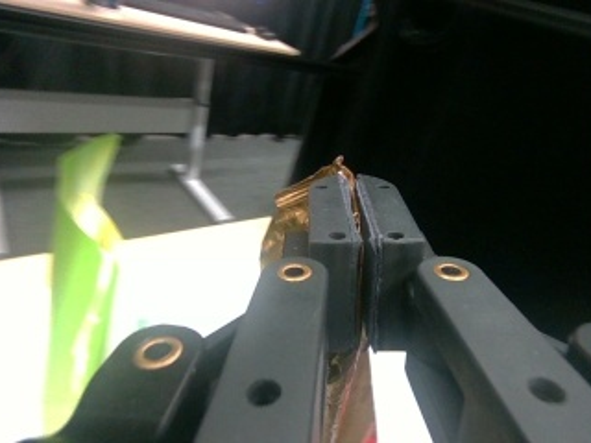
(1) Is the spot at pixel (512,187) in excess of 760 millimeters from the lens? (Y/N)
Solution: Y
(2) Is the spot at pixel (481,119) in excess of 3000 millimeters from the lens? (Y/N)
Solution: N
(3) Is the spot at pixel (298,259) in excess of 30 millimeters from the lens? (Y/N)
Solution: Y
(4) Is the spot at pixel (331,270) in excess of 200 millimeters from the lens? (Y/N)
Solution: N
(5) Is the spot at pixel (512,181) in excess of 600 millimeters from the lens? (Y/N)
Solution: Y
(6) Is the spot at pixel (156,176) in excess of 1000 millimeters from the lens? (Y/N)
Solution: Y
